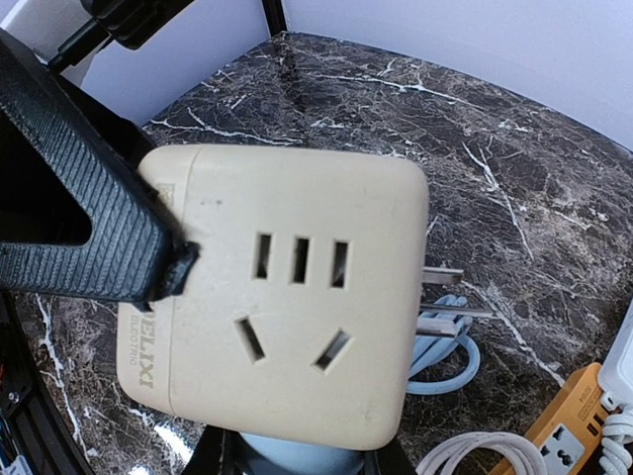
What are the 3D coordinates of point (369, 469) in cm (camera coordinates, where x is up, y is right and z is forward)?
(-5.1, 1.2, 6.4)

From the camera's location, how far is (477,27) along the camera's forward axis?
1.394ft

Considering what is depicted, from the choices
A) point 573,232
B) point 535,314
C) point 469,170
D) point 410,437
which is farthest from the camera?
point 469,170

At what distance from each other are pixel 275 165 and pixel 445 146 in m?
0.384

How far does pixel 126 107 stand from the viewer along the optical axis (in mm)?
505

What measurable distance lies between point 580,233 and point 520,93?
10.80 inches

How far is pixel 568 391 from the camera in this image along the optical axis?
0.200 m

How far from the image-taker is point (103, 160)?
2.12 inches

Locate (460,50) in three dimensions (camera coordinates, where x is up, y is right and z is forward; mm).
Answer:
(304, 235, 474)

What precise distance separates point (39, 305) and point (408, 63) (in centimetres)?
65.0

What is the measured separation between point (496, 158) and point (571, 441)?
385mm

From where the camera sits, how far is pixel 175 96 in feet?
1.891

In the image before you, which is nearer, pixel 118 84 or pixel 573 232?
pixel 573 232

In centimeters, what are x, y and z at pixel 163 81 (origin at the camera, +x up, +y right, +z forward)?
(28.3, -27.5, 54.1)

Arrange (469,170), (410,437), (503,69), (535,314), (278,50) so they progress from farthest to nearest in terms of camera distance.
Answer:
(278,50) → (503,69) → (469,170) → (535,314) → (410,437)

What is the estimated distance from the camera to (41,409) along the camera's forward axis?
260 millimetres

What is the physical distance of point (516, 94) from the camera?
43.7 centimetres

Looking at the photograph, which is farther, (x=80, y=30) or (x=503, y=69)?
(x=503, y=69)

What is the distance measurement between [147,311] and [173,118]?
53.5 centimetres

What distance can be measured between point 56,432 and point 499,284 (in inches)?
18.23

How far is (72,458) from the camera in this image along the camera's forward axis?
23.1 centimetres

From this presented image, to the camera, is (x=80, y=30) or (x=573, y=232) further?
(x=573, y=232)

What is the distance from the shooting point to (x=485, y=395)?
0.233 meters
